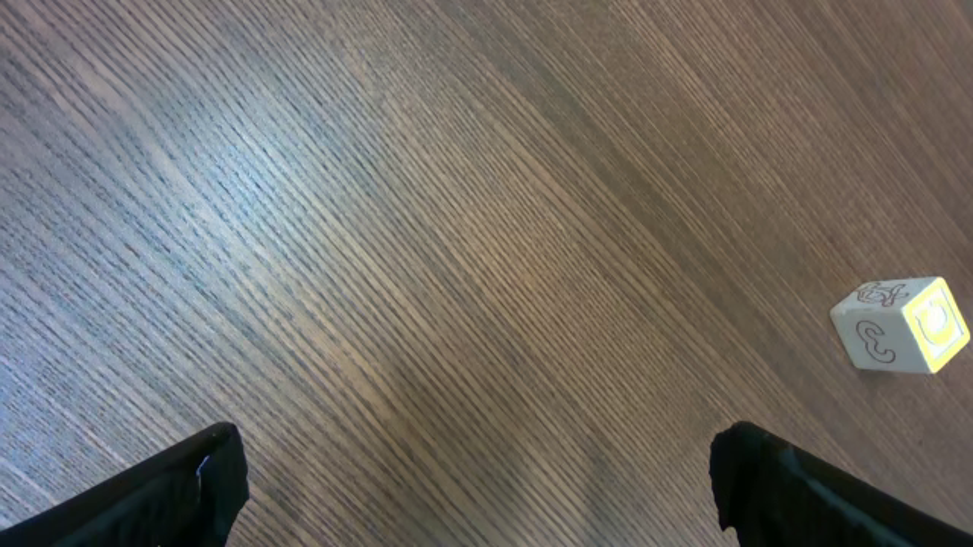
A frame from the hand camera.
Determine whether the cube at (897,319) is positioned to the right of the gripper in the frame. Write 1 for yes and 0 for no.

1

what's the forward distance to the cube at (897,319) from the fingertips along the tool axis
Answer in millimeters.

Roughly 97 mm

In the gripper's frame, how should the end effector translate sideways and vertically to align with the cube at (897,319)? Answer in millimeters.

Right by 164 mm and down by 30 mm

